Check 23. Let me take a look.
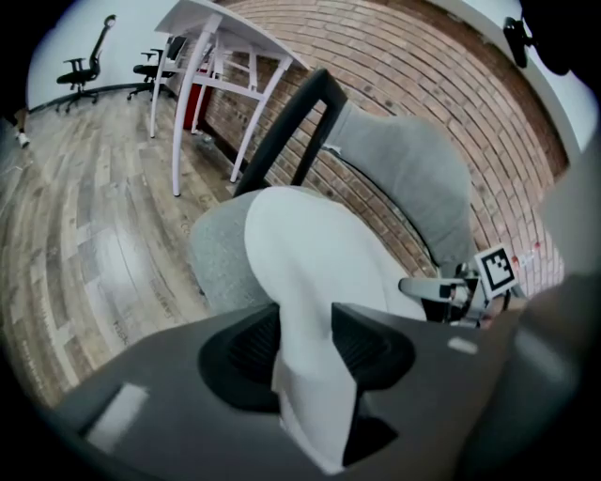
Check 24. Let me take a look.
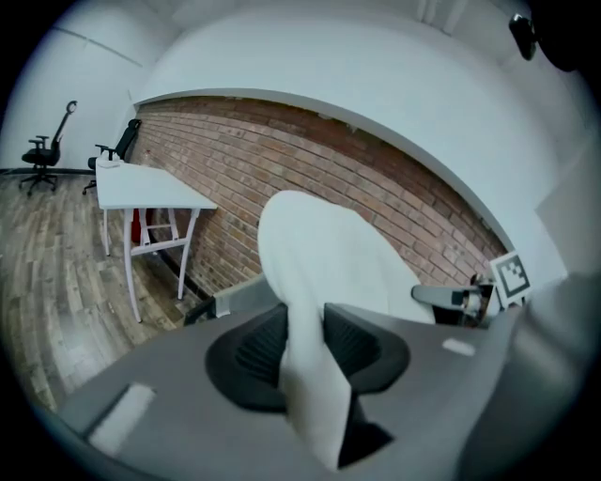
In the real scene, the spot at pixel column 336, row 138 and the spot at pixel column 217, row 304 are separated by 864 millimeters, point to point.
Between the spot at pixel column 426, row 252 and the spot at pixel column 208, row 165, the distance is 1368 millimeters.
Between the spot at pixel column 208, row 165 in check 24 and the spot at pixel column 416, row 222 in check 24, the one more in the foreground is the spot at pixel column 416, row 222 in check 24.
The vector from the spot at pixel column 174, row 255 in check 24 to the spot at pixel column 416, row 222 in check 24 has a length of 1698 millimeters.
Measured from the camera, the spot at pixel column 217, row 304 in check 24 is 410 millimeters away.
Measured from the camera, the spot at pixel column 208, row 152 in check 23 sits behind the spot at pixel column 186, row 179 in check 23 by 212 millimeters.
